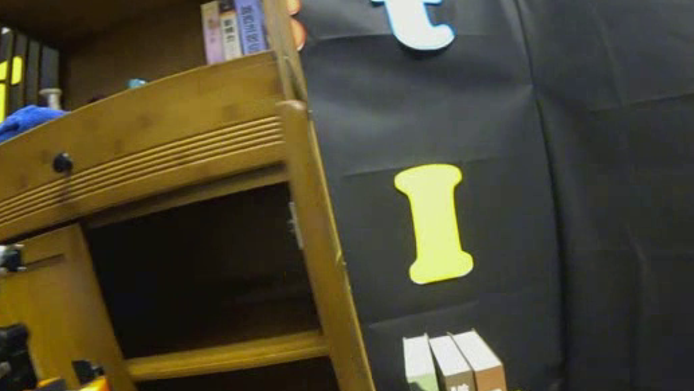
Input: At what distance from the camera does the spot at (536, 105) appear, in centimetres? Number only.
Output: 110.9
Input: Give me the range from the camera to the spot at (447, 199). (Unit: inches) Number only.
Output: 41.3
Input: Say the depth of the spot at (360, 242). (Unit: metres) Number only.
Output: 1.026
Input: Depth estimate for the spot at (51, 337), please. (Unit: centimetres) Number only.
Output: 44.0
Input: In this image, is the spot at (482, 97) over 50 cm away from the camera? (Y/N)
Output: Y
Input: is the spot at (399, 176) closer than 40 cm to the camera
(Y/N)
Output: N
